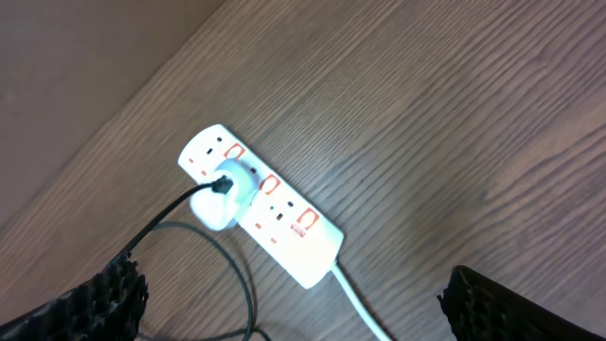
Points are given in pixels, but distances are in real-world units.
How much distance lies between the spot at pixel (279,287) and the spot at pixel (298,139), point to point? Tell me briefly.
Roughly 16.4 centimetres.
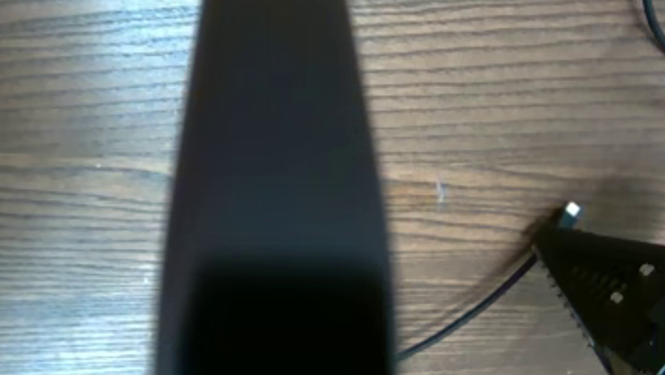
How much distance lies between the spot at pixel (133,299) and the spot at pixel (480,44), point to point? Tell me briefly.
Roughly 23.2 centimetres.
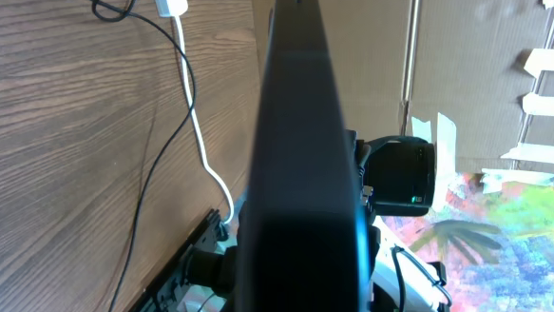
How much distance lies between the spot at pixel (169,245) and the spot at pixel (260,19), point to point? Tell me briefly.
Roughly 65.4 centimetres.
